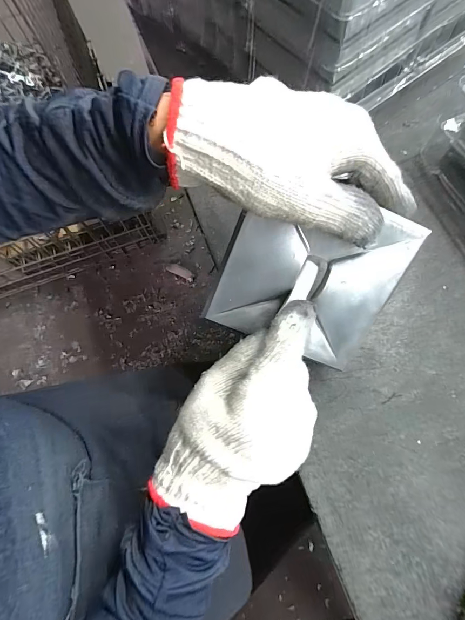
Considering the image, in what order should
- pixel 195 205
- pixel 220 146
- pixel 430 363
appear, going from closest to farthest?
pixel 220 146 → pixel 430 363 → pixel 195 205

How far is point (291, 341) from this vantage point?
8.35 inches

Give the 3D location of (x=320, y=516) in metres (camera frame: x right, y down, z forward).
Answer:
(0.072, 0.166, 0.259)

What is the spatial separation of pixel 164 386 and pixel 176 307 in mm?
700

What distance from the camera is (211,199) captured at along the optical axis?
0.363 metres

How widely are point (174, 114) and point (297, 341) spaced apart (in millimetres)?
152

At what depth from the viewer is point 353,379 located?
0.962ft

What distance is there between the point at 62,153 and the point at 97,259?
912 mm

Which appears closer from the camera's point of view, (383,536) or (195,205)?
(383,536)

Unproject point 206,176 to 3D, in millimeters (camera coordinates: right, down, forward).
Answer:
(-14, -77, 188)

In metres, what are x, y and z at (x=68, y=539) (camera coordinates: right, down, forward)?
(-0.126, 0.178, 0.262)

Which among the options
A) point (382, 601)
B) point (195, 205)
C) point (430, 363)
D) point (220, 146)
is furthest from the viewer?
point (195, 205)

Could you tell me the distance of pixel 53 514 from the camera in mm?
261

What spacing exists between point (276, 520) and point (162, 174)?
45.6 centimetres

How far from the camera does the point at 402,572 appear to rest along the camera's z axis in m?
0.245

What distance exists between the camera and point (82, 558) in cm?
25.5

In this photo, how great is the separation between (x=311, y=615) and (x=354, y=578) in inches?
32.91

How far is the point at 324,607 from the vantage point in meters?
0.831

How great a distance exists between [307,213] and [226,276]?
8.3 centimetres

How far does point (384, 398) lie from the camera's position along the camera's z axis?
28.6 cm

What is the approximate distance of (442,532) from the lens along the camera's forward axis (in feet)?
0.824

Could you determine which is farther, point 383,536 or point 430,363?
point 430,363

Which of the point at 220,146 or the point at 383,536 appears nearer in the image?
the point at 220,146
